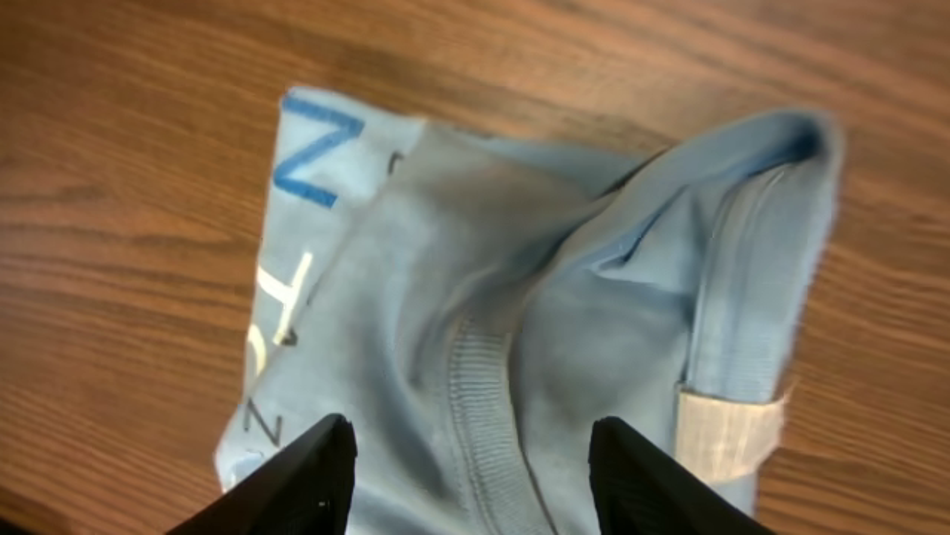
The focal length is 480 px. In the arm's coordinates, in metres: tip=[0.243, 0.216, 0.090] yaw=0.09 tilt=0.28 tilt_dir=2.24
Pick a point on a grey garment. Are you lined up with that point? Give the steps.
Grey garment: pixel (526, 294)
Spot straight below the gripper: (504, 328)
Offset right in the picture ≈ 0.007 m
Offset up in the picture ≈ 0.010 m
Picture right, in the arm's axes = (cos(yaw), sin(yaw)) = (cos(0.09), sin(0.09)) = (0.996, 0.090)
Picture up, in the arm's axes = (-sin(yaw), cos(yaw)) = (-0.090, 0.996)
Move = offset right × picture right + offset up × picture up = 0.007 × (0.996, 0.090) + 0.010 × (-0.090, 0.996) = (0.006, 0.011) m
Target = tip + move = (0.243, 0.216) + (0.006, 0.011) = (0.249, 0.227) m
Length of the move = √(0.006² + 0.011²) = 0.013 m
Lined up (within 0.02 m)? 0.013 < 0.02, so yes
